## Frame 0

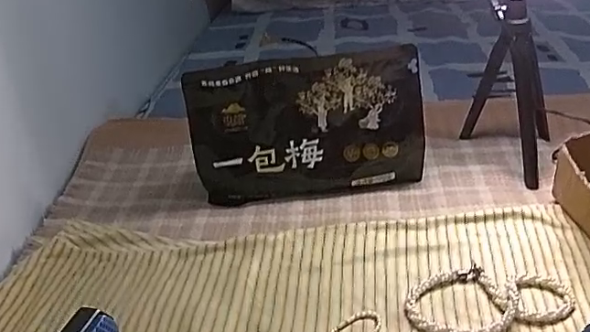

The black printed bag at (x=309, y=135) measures 14.4 centimetres across.
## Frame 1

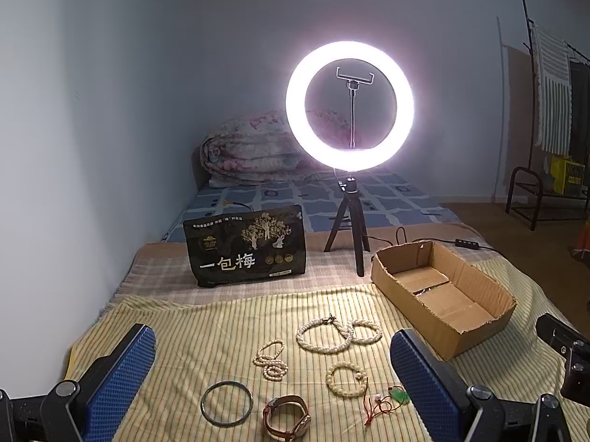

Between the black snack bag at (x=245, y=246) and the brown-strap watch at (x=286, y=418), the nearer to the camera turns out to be the brown-strap watch.
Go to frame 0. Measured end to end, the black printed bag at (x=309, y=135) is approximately 23.7 centimetres.
